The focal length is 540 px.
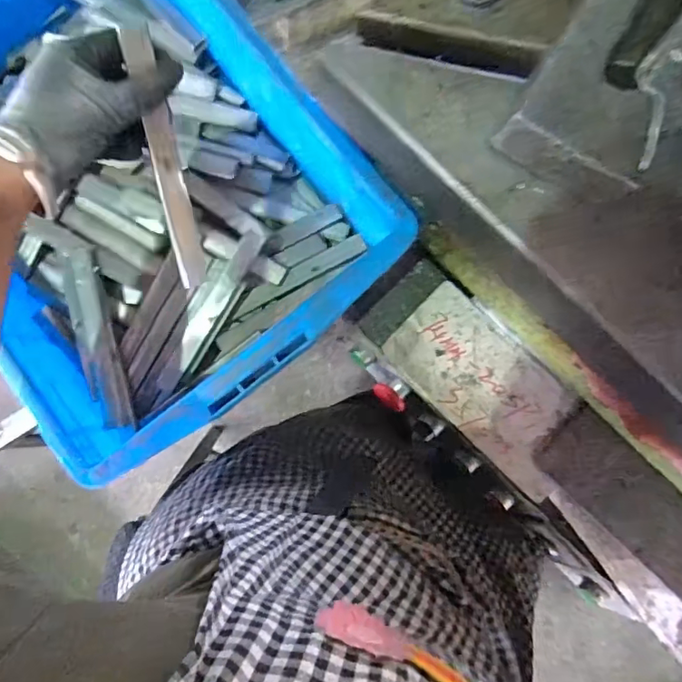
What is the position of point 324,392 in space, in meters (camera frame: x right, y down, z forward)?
(-0.050, 0.124, 1.239)

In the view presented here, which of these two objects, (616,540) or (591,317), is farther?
(616,540)

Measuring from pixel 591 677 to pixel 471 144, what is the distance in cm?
129.9

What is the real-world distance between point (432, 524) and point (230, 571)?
1.202 ft

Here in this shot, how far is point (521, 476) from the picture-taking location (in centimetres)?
51.7

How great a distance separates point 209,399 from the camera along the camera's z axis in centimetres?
42.9

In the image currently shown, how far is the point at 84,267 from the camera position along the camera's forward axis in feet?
1.647

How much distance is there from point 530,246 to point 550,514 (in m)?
0.269

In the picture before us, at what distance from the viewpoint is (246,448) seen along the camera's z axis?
50.2 cm

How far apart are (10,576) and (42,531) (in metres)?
1.181

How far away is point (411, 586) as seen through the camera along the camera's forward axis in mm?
335

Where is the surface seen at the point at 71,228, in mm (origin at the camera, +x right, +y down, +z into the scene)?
(-279, -114, 520)

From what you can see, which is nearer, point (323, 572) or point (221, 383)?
point (323, 572)

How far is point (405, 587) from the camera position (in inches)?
13.02

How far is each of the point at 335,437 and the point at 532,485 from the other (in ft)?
0.603

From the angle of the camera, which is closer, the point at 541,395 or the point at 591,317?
the point at 591,317

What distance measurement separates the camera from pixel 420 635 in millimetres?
307

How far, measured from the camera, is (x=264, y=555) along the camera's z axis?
277 mm

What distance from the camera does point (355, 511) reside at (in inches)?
15.69

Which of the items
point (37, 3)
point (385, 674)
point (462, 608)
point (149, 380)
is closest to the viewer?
point (385, 674)

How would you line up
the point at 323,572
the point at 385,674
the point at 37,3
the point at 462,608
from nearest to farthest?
the point at 385,674
the point at 323,572
the point at 462,608
the point at 37,3

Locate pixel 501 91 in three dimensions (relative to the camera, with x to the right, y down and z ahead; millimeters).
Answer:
(101, -165, 397)

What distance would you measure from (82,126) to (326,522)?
0.288m
